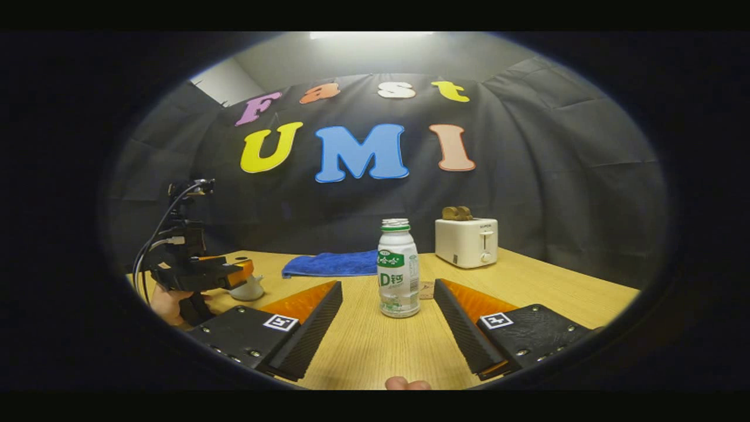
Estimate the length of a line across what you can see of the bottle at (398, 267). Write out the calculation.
True size ~ 5.9 cm
Edges: (377, 269), (419, 267)
Size in the image = sqrt((419 - 377)**2 + (269 - 267)**2) = 42 px
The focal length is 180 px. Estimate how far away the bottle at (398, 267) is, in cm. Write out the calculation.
Distance from the camera = focal length * true size / size in the image = 180 * 5.9 / 42 = 25.3 cm
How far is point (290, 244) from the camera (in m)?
0.68
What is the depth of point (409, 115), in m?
0.59
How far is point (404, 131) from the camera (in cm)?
60.5
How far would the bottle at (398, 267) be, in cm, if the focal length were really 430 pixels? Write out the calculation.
Distance from the camera = focal length * true size / size in the image = 430 * 5.9 / 42 = 60.4 cm
